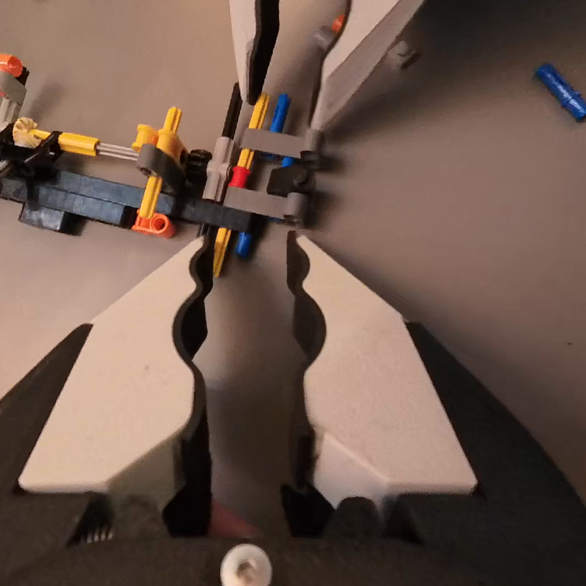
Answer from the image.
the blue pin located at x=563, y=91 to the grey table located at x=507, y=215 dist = 49 mm
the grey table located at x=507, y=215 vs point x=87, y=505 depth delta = 96 mm
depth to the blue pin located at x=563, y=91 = 157 mm
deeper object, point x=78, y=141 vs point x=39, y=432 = point x=78, y=141
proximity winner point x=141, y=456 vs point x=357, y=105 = point x=141, y=456
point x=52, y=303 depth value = 154 mm
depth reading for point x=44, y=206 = 156 mm
